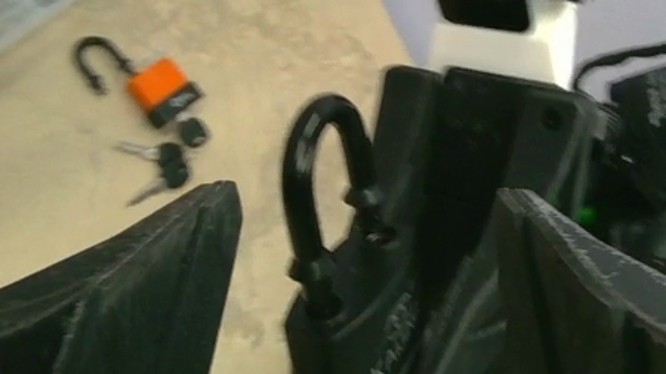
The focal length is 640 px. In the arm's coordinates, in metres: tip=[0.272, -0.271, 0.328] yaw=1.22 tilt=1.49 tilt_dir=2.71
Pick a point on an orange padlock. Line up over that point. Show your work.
Orange padlock: at (158, 85)
Where the gripper would land: (311, 220)
Gap right in the picture ≈ 0.074 m (as if seen from straight overhead; perspective puts the point's pixel left of the landing spot)
Gap up in the picture ≈ 0.213 m
Picture right, in the arm's axes = (cos(yaw), sin(yaw)) = (cos(1.22), sin(1.22)) = (0.344, 0.939)
Picture up, in the arm's axes = (-sin(yaw), cos(yaw)) = (-0.939, 0.344)
Move = gap right × picture right + gap up × picture up = 0.074 × (0.344, 0.939) + 0.213 × (-0.939, 0.344) = (-0.175, 0.143) m
Goal = tip + move = (0.272, -0.271) + (-0.175, 0.143) = (0.097, -0.128) m
Distance to move = √((-0.175)² + 0.143²) = 0.226 m
Lined up before moving (within 0.02 m)? 0.226 ≥ 0.02, so no
